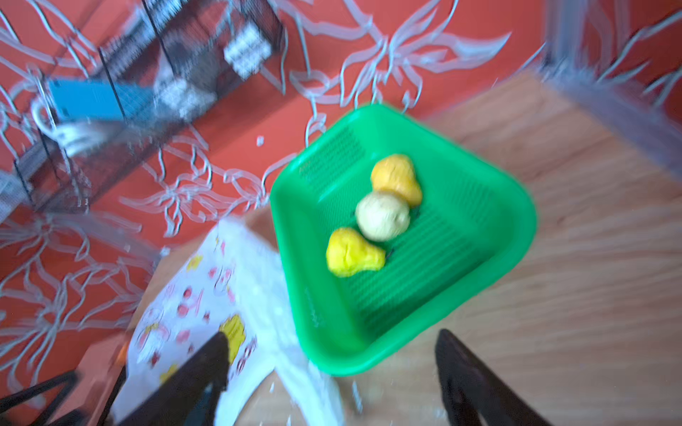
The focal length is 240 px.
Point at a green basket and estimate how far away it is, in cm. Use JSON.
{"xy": [467, 238], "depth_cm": 31.2}
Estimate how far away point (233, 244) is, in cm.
43.3
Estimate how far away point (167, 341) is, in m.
0.450
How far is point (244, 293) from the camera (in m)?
0.377
